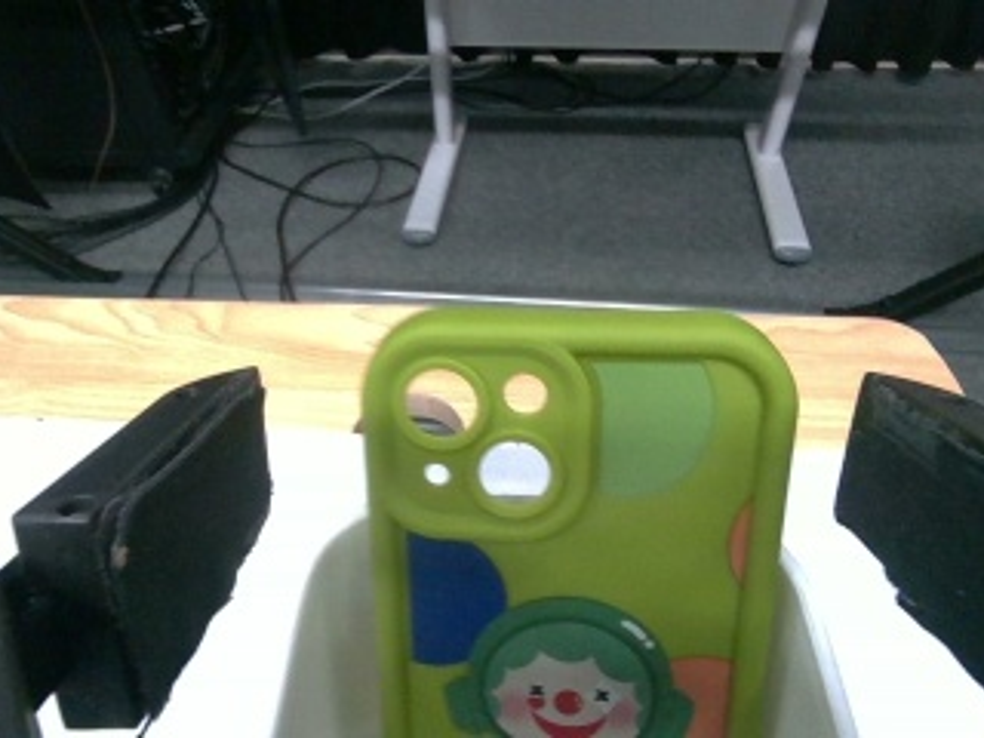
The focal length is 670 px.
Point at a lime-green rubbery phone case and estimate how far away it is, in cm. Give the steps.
Position in the image: (579, 515)
Endpoints: (370, 522), (779, 522)
Span in the image = 779 - 370 = 409 px
True span ≈ 7.5 cm
Depth = focal length · true span / span in the image = 670 · 7.5 / 409 = 12.3 cm
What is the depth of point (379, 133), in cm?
171.7
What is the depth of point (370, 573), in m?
0.14
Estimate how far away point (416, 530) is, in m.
0.12
